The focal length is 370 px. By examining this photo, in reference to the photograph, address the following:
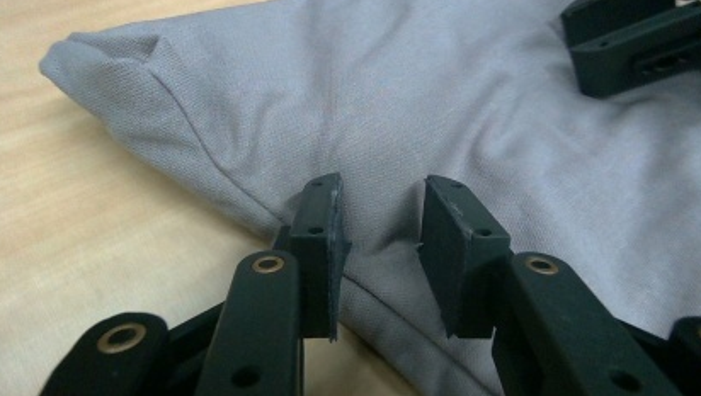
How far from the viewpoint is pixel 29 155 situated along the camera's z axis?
116mm

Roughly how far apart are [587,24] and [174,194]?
0.589 feet

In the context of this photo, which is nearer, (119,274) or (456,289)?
(456,289)

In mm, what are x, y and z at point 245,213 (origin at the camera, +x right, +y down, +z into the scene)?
(-27, 4, 96)

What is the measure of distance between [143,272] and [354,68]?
0.096 metres

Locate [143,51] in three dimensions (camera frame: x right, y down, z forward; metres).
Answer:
(-0.064, -0.046, 0.114)

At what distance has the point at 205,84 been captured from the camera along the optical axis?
0.375ft

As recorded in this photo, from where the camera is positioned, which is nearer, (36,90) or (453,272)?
(453,272)

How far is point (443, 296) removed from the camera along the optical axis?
8.2cm

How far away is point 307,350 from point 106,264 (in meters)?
0.060

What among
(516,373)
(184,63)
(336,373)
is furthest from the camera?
(184,63)

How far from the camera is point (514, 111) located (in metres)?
0.136

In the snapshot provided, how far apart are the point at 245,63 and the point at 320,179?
58 millimetres

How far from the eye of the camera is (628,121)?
139mm

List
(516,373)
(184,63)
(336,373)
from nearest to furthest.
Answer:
(516,373) → (336,373) → (184,63)

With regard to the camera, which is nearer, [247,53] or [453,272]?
[453,272]

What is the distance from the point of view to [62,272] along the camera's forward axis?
0.099 meters

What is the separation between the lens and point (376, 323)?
0.286ft

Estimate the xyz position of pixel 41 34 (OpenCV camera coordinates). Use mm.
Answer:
(-121, -64, 143)

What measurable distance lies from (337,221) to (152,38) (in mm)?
84

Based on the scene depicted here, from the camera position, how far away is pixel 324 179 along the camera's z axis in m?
0.098

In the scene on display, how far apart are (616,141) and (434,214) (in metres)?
0.089

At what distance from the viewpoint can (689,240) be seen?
0.104 m
